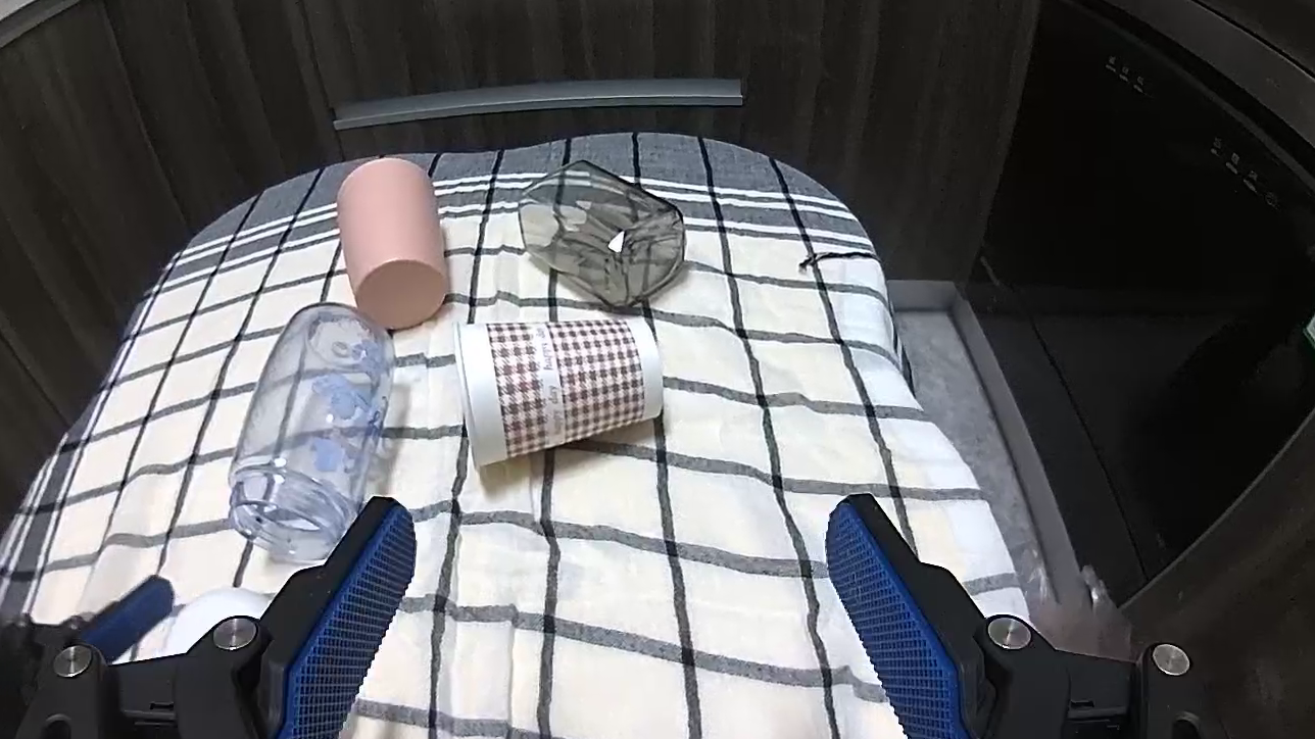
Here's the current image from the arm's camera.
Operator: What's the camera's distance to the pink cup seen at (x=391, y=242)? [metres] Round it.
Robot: 0.36m
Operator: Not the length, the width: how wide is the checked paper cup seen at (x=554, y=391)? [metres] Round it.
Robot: 0.06m
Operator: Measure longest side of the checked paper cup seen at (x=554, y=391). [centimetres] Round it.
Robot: 9cm
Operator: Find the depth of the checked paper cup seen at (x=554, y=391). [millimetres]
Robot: 277mm
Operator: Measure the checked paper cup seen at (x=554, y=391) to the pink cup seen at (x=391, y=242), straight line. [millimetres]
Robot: 160mm
